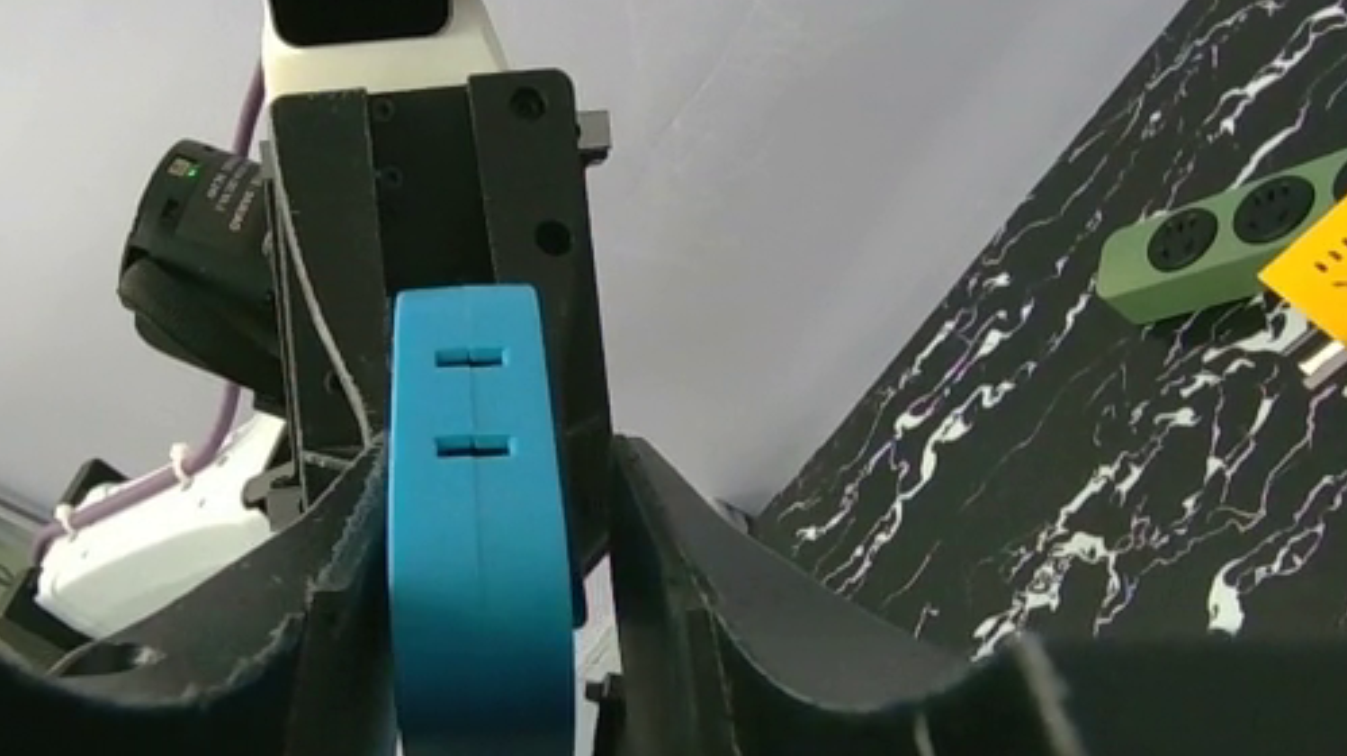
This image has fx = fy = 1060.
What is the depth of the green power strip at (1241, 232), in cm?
51.9
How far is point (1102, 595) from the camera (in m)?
0.499
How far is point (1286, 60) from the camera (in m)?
0.567
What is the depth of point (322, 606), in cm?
8.6
